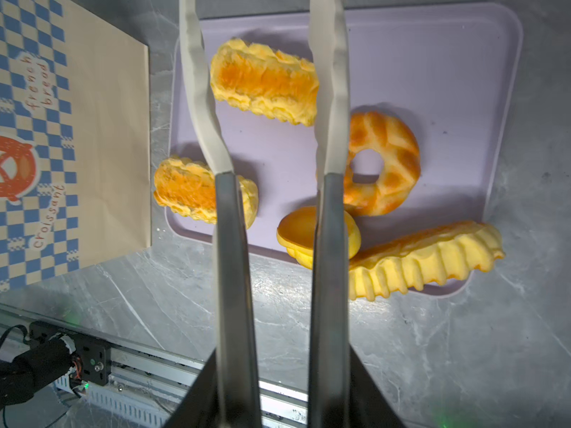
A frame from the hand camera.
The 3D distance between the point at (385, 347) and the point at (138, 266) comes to 372 millimetres.
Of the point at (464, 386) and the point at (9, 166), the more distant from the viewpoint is the point at (464, 386).
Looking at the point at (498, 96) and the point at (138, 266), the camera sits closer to the point at (498, 96).
